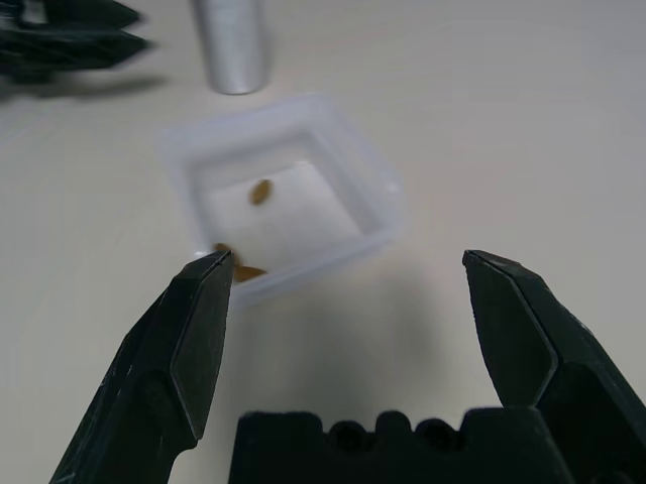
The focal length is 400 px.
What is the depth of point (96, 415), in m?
0.068
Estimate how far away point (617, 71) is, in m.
0.374
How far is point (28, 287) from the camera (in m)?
0.218
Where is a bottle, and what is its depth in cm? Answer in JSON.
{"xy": [229, 24], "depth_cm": 30.1}
